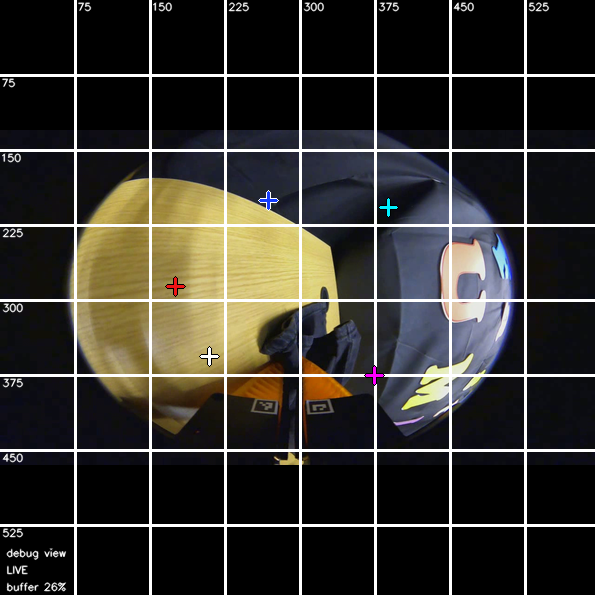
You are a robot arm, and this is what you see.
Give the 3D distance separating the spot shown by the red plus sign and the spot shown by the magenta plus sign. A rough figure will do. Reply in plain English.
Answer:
approx 53 centimeters
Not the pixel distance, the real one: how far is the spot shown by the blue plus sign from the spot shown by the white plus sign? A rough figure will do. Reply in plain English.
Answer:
Just about 49 centimeters.
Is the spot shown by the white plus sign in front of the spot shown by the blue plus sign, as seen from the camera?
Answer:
yes
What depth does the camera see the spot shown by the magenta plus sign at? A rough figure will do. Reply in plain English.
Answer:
Maybe 38 centimeters.
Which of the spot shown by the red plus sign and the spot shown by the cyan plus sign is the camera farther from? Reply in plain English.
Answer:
The spot shown by the cyan plus sign, by depth.
